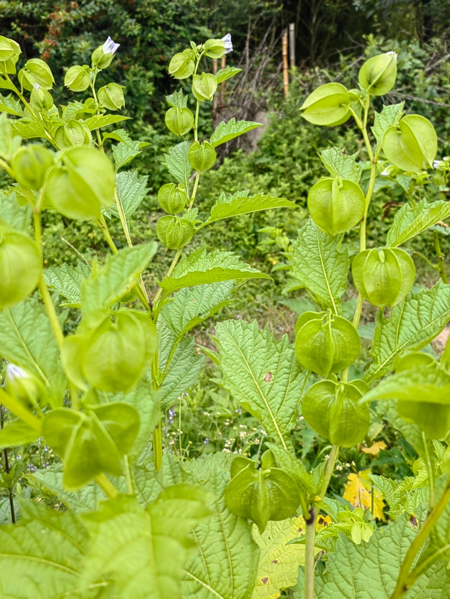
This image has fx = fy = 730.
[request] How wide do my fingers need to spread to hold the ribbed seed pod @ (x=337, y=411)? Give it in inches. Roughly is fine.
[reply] 1 in
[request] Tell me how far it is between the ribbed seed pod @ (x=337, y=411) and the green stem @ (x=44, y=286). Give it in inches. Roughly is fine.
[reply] 5 in
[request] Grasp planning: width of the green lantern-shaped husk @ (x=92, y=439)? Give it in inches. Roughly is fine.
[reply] 1 in
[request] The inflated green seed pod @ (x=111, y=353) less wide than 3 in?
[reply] Yes
